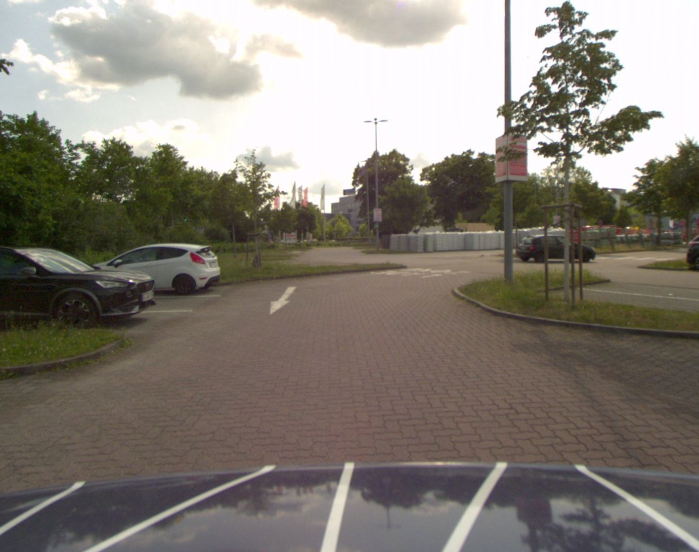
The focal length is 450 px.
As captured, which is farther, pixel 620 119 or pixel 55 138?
pixel 55 138

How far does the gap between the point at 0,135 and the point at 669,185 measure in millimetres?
38219

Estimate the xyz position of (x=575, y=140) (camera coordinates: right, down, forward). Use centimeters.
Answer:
(422, -253, 821)

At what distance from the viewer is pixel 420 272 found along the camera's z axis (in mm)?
18539

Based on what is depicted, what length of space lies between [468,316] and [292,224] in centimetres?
5049

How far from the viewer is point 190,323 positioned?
362 inches

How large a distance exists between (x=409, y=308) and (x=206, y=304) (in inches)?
209

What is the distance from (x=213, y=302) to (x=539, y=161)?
8617 mm

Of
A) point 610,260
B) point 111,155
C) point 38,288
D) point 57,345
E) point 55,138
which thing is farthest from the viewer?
point 111,155

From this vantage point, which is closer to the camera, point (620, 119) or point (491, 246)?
point (620, 119)

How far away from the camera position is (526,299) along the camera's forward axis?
969 cm

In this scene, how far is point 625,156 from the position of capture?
24.6 ft

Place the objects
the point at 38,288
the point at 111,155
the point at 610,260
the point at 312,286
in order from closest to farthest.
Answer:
the point at 38,288 → the point at 312,286 → the point at 610,260 → the point at 111,155

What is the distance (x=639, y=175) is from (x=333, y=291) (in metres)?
39.0

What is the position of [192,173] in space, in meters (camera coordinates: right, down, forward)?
(-21.78, -14.37, 61.50)

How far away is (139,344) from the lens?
24.8ft

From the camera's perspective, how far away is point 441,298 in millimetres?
11808

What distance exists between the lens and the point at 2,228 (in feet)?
50.9

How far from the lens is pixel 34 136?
29.3 meters

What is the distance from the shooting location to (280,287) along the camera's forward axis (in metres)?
14.8

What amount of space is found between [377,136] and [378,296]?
108 feet

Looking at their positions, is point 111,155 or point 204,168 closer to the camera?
point 111,155

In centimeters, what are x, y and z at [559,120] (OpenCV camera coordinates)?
(401, -297, 834)
